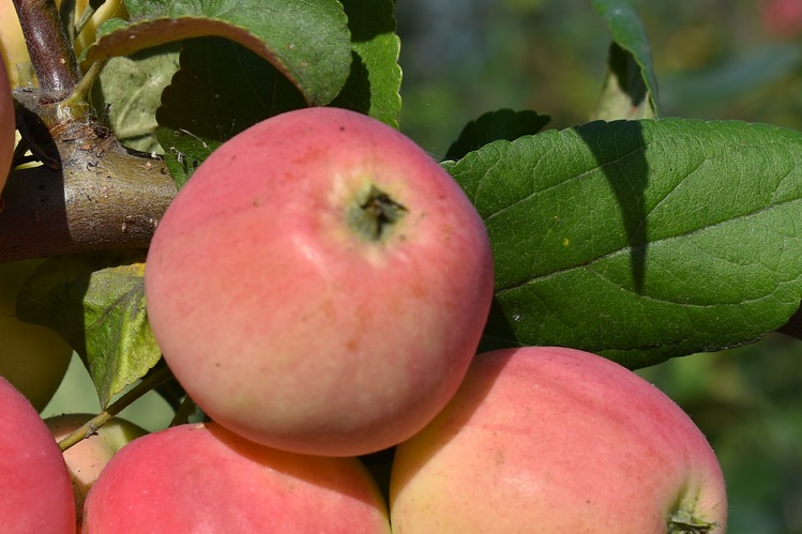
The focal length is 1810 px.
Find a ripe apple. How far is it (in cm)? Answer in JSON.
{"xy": [320, 284], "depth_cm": 26.8}
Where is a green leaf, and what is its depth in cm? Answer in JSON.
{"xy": [665, 230], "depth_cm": 30.7}
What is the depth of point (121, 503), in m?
0.287
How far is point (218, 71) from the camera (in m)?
0.304
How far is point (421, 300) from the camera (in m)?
0.272
